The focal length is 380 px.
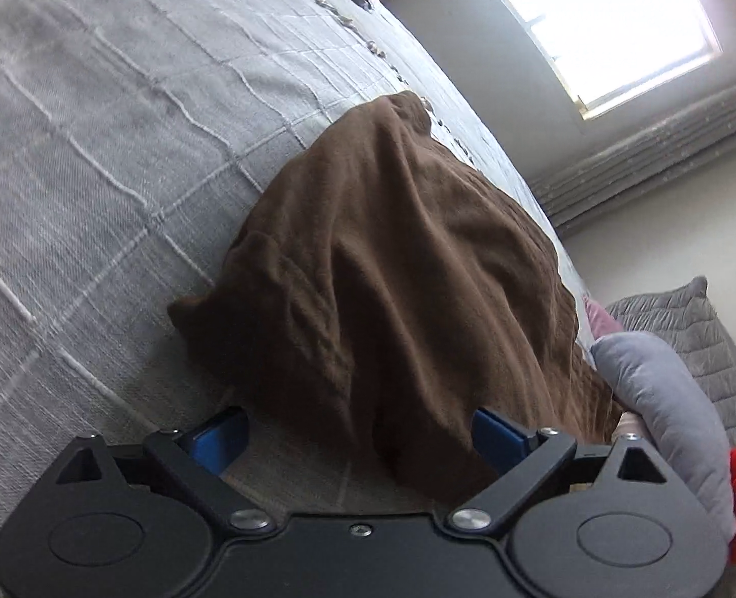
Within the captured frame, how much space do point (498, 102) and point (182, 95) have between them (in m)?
2.308

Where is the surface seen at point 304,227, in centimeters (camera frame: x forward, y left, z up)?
(14.4, 2.4, 2.8)

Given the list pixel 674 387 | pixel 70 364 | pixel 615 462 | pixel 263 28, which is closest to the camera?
pixel 615 462

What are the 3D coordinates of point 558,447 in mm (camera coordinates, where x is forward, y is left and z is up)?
(83, -50, -38)

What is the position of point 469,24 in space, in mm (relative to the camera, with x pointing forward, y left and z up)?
(1712, -601, 1613)

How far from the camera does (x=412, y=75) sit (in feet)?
2.275

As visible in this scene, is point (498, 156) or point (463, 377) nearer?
point (463, 377)

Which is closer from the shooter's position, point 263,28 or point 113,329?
point 113,329

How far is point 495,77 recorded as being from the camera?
190.1 cm

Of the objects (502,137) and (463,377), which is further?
(502,137)

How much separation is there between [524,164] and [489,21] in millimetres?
958

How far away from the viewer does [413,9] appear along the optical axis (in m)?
1.714

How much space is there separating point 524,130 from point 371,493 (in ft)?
7.982

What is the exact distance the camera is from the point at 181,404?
0.124 metres

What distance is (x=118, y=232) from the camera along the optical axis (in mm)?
127

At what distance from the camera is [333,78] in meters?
0.358

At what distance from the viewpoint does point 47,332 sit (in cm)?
9.4

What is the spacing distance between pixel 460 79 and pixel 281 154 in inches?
87.33

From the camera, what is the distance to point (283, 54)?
11.76 inches

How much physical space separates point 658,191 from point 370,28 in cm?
239.5

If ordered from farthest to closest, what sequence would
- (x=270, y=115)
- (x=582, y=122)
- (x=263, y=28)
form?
(x=582, y=122) → (x=263, y=28) → (x=270, y=115)

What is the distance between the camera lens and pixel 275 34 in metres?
0.309

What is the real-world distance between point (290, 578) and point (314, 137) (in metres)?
0.284
